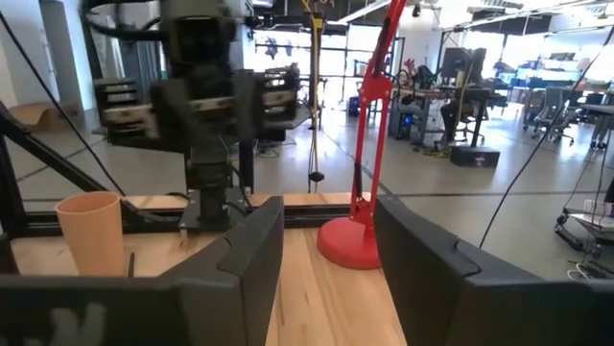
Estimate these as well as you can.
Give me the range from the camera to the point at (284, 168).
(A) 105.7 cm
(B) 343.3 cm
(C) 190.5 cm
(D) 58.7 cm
(B)
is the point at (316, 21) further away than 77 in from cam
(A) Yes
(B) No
(B)
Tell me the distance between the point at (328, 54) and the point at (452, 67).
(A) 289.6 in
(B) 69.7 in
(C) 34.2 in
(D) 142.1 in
(B)
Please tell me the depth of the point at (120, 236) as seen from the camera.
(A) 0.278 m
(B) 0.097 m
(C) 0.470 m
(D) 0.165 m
(C)
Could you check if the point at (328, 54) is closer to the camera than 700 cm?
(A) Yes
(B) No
(A)
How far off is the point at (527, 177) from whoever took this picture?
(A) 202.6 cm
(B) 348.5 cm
(B)
